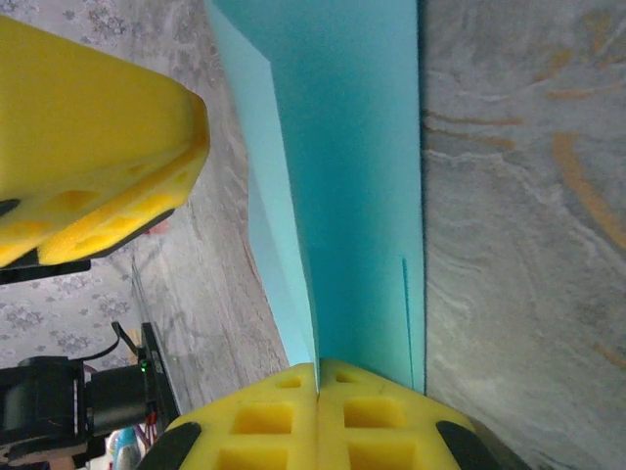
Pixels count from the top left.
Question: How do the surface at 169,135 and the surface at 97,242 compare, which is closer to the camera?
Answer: surface at 169,135

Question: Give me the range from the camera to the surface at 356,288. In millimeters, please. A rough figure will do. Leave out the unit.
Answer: 90

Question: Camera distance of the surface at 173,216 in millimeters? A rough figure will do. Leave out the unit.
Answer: 315

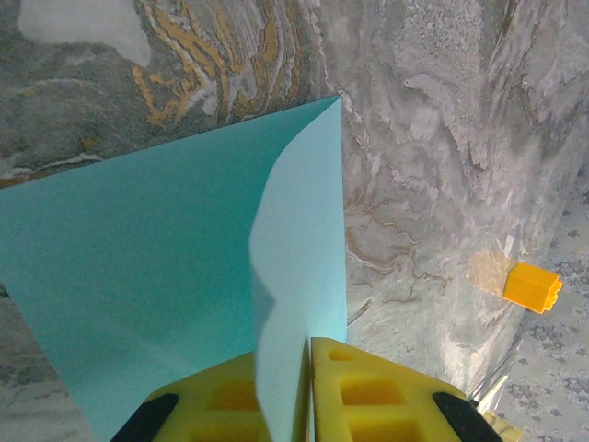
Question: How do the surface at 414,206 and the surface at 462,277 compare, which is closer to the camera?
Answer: surface at 414,206

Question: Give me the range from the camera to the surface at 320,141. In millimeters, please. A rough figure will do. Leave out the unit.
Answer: 115

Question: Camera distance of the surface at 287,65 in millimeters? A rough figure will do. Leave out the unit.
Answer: 98

